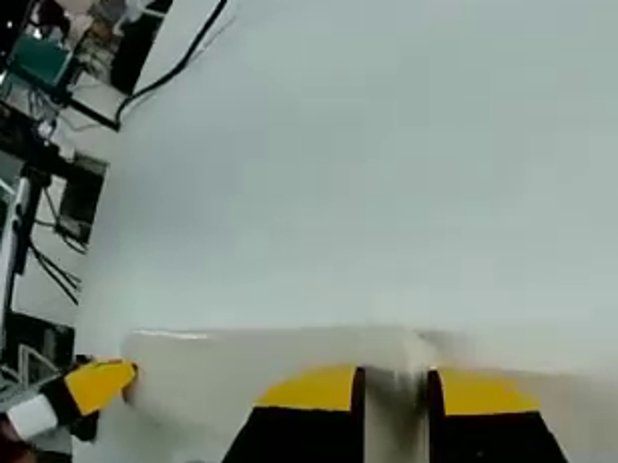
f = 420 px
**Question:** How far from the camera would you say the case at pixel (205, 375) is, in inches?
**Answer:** Somewhere near 8.1 inches.

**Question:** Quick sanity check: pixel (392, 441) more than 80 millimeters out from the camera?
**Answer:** yes

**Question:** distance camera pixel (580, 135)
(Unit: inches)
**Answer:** Roughly 4.7 inches.

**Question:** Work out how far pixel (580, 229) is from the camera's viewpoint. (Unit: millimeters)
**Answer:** Roughly 114 millimeters.

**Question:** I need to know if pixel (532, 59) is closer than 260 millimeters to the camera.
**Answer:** yes

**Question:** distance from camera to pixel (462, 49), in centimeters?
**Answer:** Approximately 16.9 centimeters.

